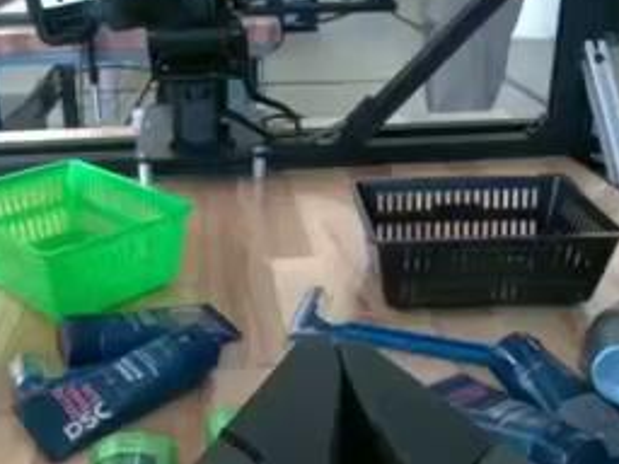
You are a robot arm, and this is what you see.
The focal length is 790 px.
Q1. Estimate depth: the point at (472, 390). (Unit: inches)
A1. approx. 15.8 in

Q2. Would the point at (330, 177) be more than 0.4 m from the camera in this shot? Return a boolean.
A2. true

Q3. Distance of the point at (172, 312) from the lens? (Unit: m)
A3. approx. 0.472 m

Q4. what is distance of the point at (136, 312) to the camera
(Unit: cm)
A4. approx. 46.1 cm

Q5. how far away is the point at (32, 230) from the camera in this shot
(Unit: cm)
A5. approx. 60.0 cm

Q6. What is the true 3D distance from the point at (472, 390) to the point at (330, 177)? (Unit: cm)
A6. approx. 38.4 cm

